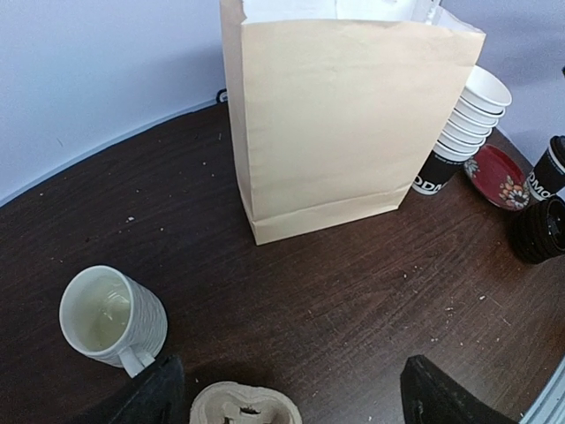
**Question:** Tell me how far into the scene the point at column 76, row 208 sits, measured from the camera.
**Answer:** 384mm.

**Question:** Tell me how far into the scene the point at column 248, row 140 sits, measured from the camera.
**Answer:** 220mm.

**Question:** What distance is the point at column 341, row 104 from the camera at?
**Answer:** 214mm.

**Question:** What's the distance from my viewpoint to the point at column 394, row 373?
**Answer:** 296mm.

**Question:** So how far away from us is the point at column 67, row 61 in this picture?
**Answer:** 321mm.

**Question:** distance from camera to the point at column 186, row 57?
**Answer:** 441mm.

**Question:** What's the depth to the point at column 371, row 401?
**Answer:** 280mm.

